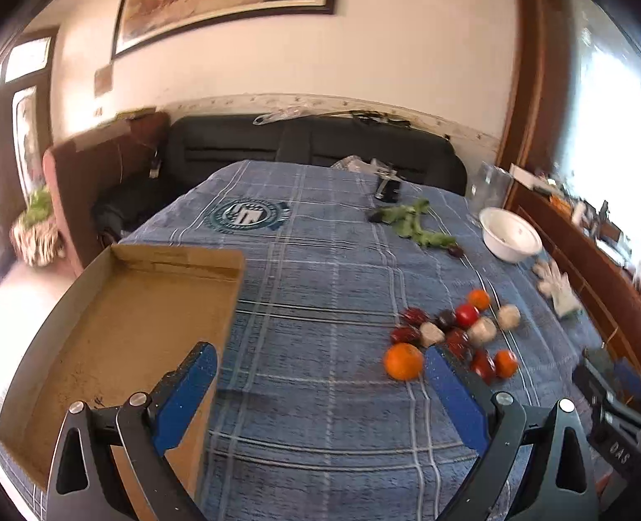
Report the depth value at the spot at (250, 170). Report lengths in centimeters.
61.9 centimetres
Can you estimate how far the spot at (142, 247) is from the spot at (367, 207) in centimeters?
41.6 centimetres
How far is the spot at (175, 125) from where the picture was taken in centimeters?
131.4 centimetres
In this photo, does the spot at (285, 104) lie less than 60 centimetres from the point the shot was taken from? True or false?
False
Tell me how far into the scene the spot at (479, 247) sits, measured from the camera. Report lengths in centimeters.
42.9 centimetres
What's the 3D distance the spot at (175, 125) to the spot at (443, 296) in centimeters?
177.2 centimetres
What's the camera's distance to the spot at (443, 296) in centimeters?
31.1 centimetres
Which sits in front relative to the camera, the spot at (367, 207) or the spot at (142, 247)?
The spot at (142, 247)
